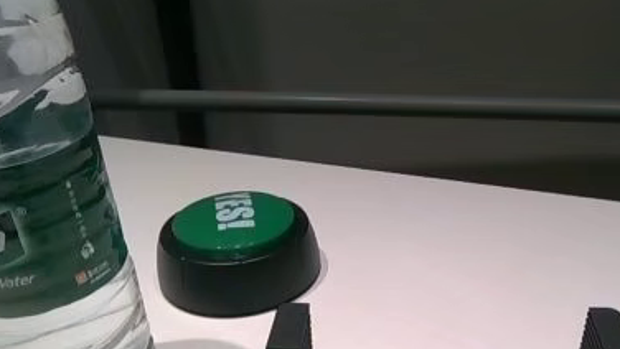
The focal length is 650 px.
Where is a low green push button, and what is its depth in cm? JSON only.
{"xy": [238, 249], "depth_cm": 32.1}
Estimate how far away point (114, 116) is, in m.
1.02
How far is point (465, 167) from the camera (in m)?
1.00
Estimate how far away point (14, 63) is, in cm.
18.5
